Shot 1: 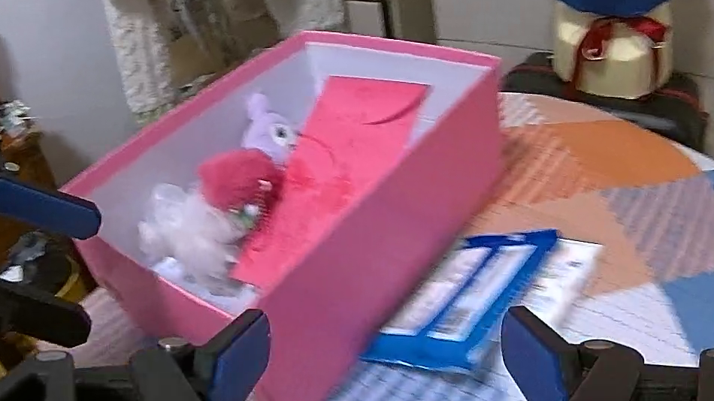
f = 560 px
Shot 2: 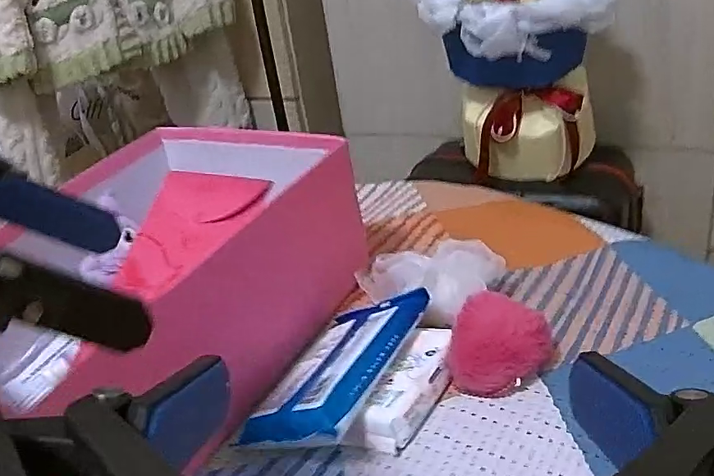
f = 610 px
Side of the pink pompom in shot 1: left.
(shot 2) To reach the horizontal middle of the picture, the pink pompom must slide left.
